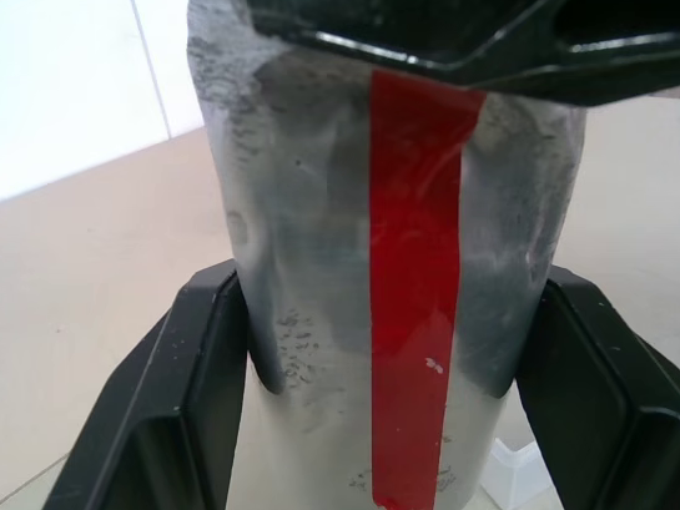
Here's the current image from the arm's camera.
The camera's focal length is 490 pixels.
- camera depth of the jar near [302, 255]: 6 cm
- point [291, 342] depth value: 7 cm
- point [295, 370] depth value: 8 cm
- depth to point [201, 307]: 8 cm
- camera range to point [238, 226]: 7 cm
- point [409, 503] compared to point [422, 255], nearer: point [422, 255]
